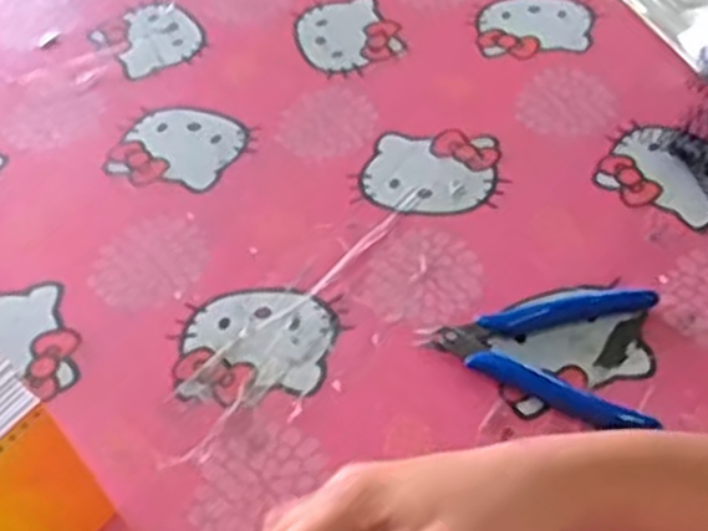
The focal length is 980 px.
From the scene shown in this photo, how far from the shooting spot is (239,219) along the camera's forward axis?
1.891ft

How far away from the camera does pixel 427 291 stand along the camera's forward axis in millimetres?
530

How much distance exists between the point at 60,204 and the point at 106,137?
0.199ft

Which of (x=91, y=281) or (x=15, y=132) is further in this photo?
(x=15, y=132)

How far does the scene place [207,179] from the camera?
1.961 ft

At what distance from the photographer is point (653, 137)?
0.591 metres

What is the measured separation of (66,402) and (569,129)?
0.336 meters

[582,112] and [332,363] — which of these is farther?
[582,112]

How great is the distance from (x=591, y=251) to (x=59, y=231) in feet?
1.007

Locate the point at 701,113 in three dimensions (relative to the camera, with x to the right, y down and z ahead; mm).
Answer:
(209, -91, 584)

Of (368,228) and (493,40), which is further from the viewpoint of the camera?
(493,40)

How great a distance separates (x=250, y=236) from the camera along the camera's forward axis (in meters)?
0.567

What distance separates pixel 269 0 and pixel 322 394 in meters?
0.352

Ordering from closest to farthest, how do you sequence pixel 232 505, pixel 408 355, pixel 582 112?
pixel 232 505
pixel 408 355
pixel 582 112

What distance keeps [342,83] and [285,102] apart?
42 millimetres

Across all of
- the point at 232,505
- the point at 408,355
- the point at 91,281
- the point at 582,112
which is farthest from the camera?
the point at 582,112

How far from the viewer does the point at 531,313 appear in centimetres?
50.8

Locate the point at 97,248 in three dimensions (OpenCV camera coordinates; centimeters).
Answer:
(-14.7, -1.0, 56.7)

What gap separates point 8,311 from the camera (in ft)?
1.766

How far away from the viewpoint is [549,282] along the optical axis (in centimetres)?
53.2

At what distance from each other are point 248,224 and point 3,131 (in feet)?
0.623

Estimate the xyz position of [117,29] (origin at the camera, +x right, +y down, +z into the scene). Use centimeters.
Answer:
(-17.0, -17.0, 71.0)

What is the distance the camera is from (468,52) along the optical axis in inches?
26.32
